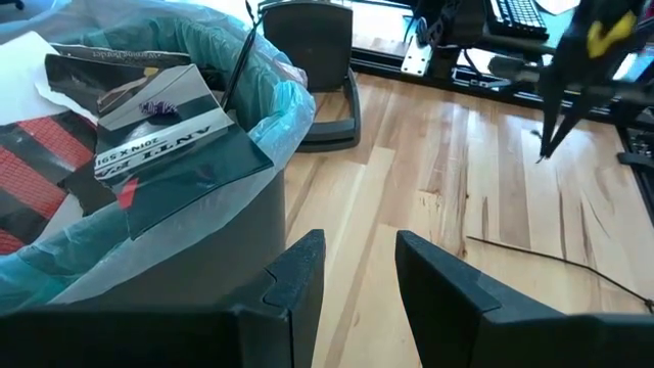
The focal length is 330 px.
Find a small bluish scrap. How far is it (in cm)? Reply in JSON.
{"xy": [161, 107], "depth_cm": 23.6}
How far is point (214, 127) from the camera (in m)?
0.207
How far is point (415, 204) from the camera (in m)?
0.522
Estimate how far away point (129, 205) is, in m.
0.148
